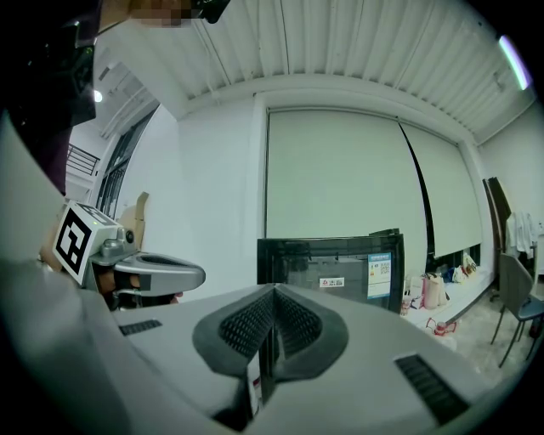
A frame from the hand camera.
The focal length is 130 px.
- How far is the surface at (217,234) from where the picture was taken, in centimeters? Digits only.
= 96.0
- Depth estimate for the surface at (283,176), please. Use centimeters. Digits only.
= 113.0
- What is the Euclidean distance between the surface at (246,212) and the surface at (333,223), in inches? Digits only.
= 27.9
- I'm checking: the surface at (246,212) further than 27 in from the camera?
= yes
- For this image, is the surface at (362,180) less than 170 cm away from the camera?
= yes
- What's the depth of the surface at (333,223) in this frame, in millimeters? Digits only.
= 1013
